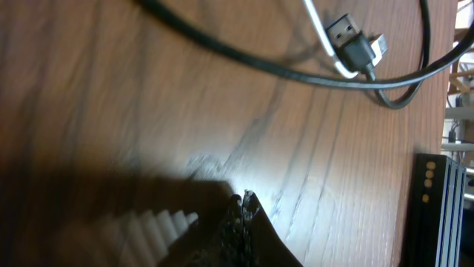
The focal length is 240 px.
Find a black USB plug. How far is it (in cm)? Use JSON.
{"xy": [349, 41], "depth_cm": 13.0}
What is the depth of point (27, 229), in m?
0.063
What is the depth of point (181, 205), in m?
0.087
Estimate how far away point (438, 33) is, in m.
0.236
